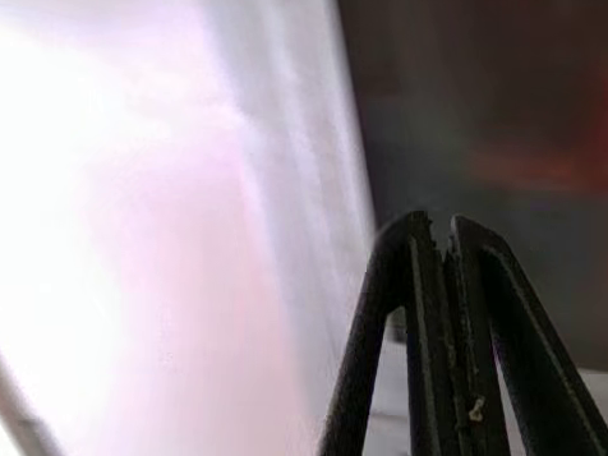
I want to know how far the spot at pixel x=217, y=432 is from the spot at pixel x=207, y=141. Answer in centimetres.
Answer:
45
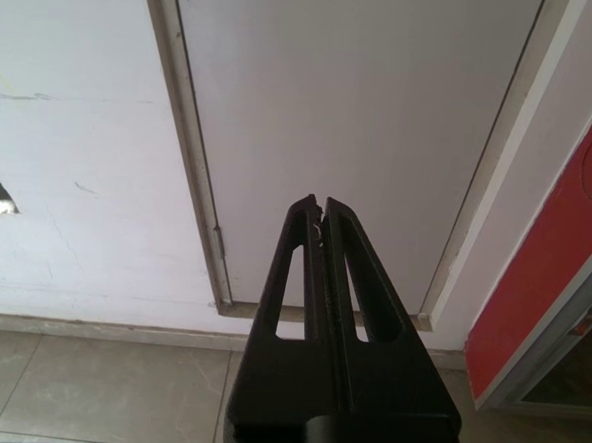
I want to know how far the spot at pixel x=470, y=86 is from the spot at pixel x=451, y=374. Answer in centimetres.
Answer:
85
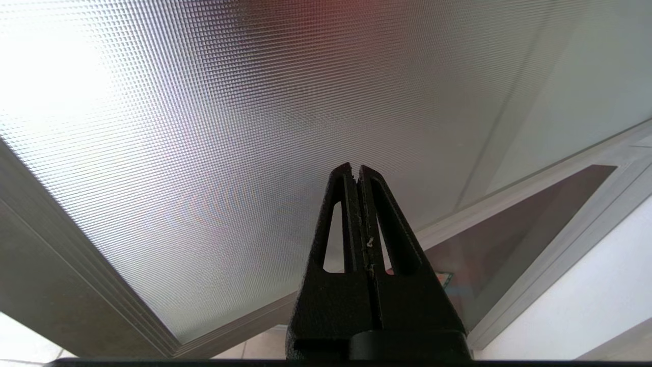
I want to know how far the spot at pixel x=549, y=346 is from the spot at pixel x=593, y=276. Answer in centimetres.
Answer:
21
